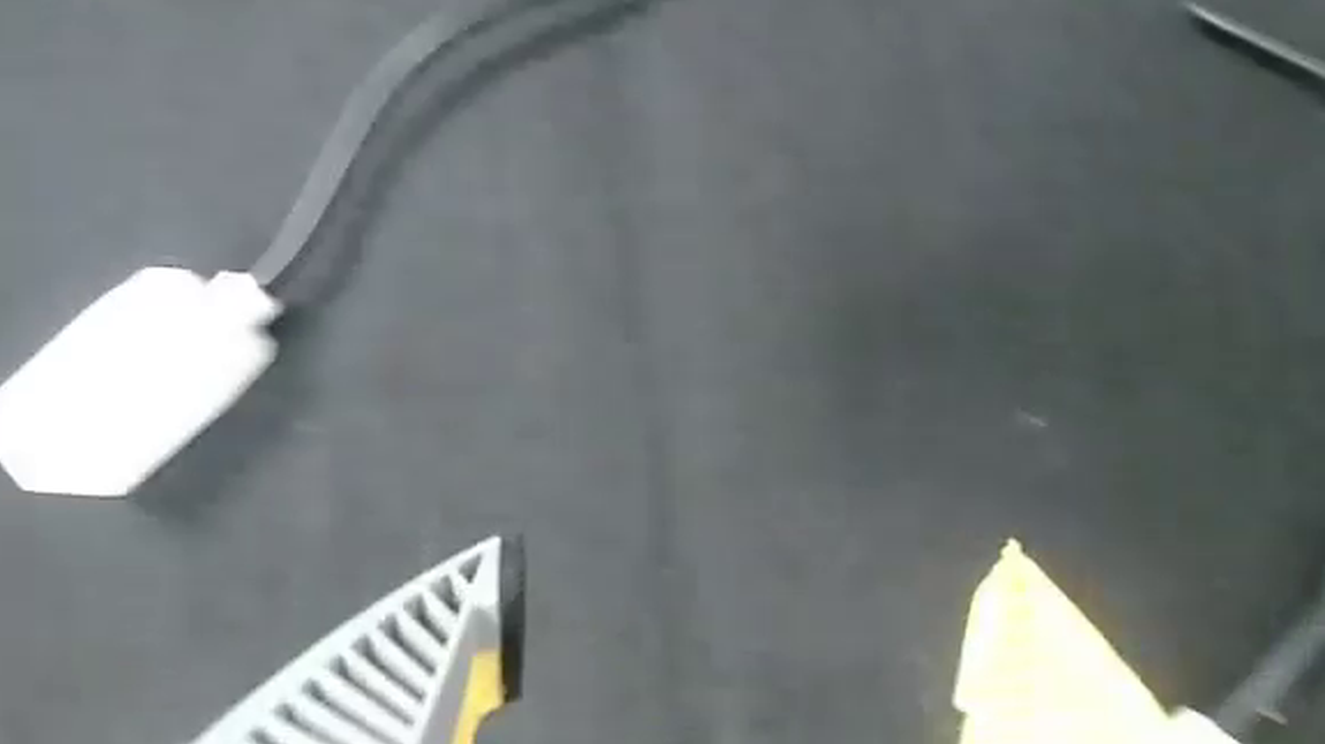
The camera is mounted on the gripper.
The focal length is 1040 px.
Set the gripper width for the white connector: how wide is it (m)? -> To grasp the white connector, the gripper must open about 0.036 m.
Sanity check: how long is the white connector really (m)? -> The object referred to as the white connector is roughly 0.064 m long.
depth of the white connector
Measure in m. -> The distance from the camera to the white connector is 0.211 m.
